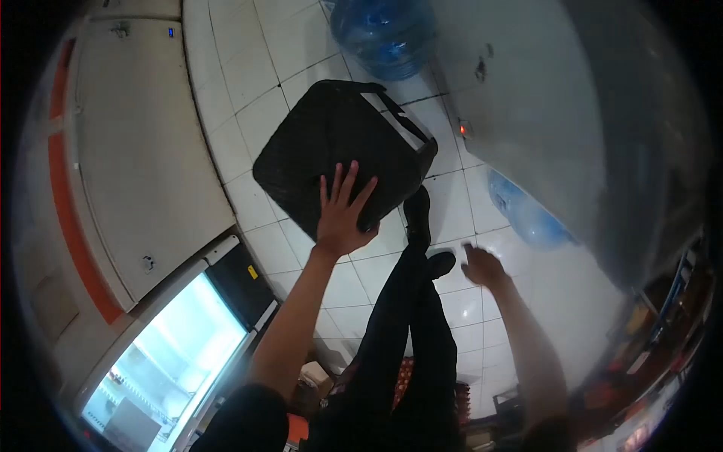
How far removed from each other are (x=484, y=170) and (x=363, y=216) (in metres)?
0.62

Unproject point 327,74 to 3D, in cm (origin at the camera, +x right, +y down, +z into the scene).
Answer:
(-16.1, -59.0, 79.9)

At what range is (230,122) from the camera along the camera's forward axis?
3.181ft

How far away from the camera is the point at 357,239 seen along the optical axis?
46.1 cm

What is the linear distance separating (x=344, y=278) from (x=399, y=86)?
954mm

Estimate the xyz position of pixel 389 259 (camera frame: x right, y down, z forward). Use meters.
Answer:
(0.103, 0.187, 1.099)

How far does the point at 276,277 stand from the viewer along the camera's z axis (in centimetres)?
139.8

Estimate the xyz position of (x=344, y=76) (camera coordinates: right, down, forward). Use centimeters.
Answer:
(-9.1, -56.1, 78.0)

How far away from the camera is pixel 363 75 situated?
0.76 m

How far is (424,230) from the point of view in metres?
0.91

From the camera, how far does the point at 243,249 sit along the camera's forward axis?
118.5cm

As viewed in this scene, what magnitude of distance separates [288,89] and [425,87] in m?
0.57

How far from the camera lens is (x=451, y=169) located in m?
0.86

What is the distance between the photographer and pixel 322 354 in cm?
147.8

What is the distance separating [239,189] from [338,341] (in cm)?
113.3

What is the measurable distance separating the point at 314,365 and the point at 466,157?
1499 mm

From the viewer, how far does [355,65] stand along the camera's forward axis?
0.76 m
